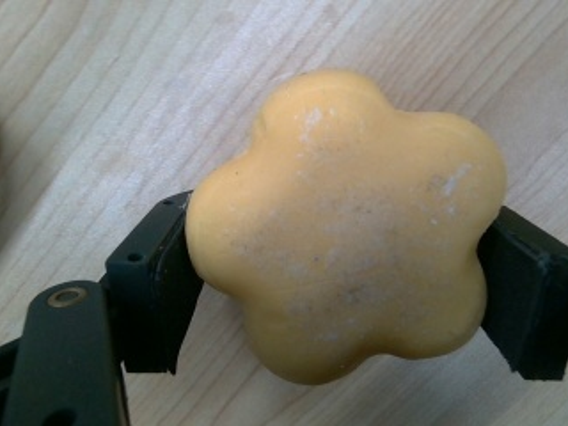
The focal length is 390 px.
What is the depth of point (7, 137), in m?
0.108
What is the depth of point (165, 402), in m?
0.121
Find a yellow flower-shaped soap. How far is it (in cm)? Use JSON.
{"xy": [355, 267], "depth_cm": 7.1}
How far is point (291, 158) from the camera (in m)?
0.069
